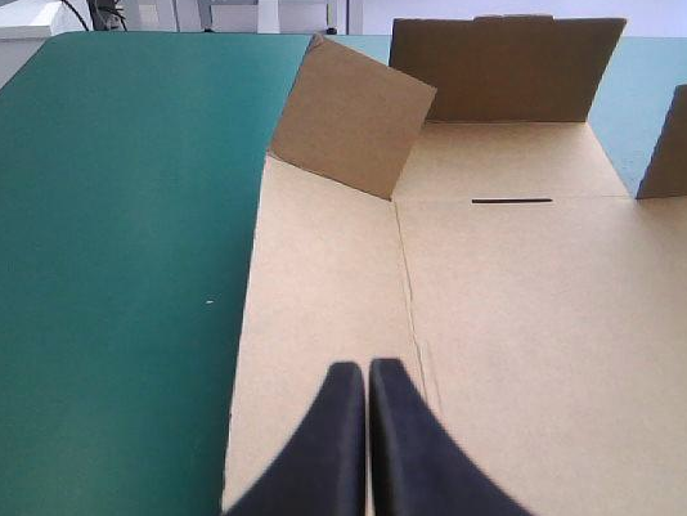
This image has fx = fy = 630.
**how far away is the spot at 432,40 from the camera in this shot
[mm] Answer in JSON.**
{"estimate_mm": 473}

**Estimate how far from the lens the spot at 405,273 is. [mm] Answer in JSON.**
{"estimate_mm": 410}

**Is the spot at 543,345 or is the spot at 381,52 the farther one from the camera? Answer in JSON.**
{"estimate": "spot at 381,52"}

**Which is nearer to the camera, would you say: the spot at 637,476 or the spot at 248,77? Answer in JSON.**
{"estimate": "spot at 637,476"}

